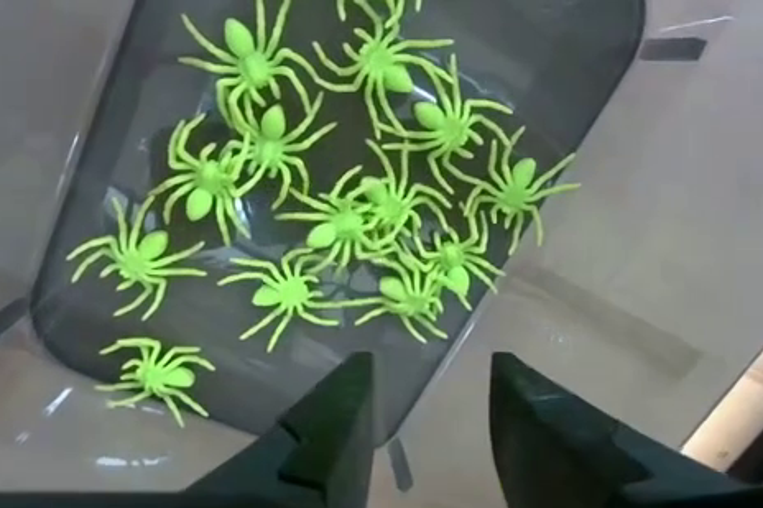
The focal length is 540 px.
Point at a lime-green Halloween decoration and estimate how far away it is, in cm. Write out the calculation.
Pixel: (272, 142)
Opposite edges: (248, 167), (331, 123)
Apparent size = sqrt((331 - 248)^2 + (167 - 123)^2) = 94 px
Physical size ≈ 2.4 cm
Depth = focal length * physical size / apparent size = 540 * 2.4 / 94 = 13.8 cm
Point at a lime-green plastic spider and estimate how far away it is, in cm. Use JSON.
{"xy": [158, 375], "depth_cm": 16.2}
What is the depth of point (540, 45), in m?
0.14
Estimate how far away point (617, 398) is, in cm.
19.7
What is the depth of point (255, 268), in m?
0.15
